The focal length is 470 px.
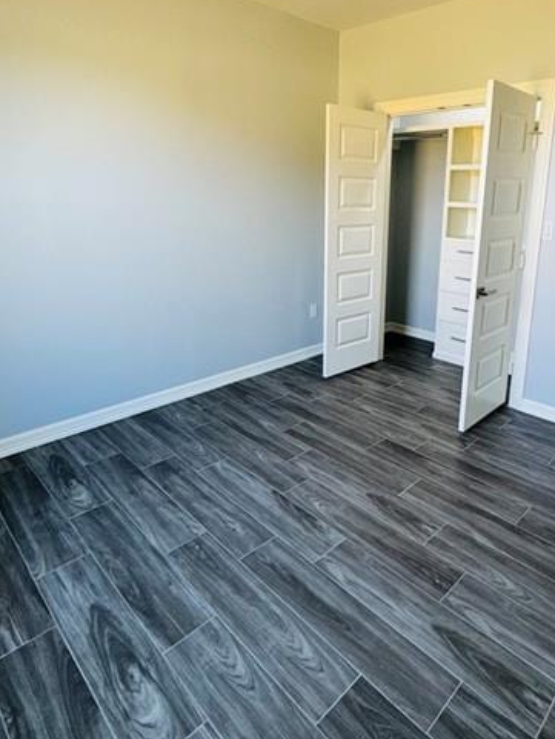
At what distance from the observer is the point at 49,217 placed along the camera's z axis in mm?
2803

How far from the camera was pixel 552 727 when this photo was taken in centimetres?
150

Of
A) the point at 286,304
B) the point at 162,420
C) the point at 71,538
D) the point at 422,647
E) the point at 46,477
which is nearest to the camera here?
the point at 422,647

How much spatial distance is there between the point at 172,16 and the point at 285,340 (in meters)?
2.54

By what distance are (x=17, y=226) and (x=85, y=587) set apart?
188 cm

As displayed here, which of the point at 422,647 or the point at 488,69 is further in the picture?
the point at 488,69

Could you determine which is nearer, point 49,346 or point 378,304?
point 49,346

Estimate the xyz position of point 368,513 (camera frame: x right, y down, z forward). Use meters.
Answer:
(0.47, 0.69, 2.43)

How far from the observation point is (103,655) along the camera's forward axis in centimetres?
187

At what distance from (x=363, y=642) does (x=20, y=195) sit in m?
2.73

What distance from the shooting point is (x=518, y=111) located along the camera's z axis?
2535mm

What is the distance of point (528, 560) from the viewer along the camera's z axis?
2080 mm

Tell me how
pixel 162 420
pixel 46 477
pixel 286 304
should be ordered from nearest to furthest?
pixel 46 477, pixel 162 420, pixel 286 304

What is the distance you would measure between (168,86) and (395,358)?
115 inches

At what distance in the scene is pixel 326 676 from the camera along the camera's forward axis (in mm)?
1713

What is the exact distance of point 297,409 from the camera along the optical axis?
11.5ft

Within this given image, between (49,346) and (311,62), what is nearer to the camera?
(49,346)

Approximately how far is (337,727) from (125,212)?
2.80 metres

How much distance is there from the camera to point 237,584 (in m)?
2.10

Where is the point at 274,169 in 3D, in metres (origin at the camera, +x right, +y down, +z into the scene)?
(-0.01, -1.64, 3.64)

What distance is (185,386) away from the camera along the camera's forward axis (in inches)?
146

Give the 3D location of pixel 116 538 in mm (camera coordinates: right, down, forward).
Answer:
(-704, 733, 2401)

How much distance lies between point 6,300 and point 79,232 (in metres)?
0.54
